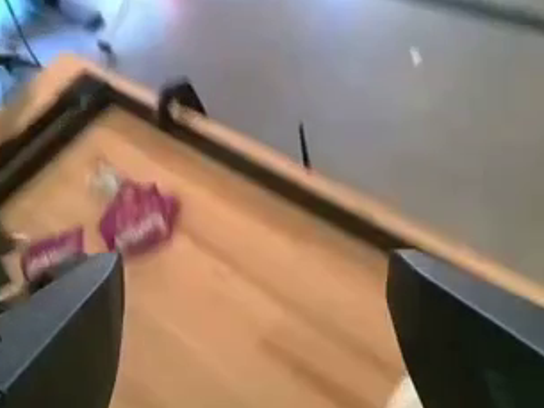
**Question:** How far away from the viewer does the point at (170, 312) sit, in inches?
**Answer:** 23.1 inches

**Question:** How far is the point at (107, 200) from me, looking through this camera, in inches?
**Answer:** 27.2 inches

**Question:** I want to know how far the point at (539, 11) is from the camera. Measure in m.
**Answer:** 1.951 meters

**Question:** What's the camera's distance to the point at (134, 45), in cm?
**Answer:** 239.9 centimeters

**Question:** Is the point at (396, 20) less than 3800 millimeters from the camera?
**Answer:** yes

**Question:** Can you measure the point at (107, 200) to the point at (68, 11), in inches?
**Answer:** 90.7 inches

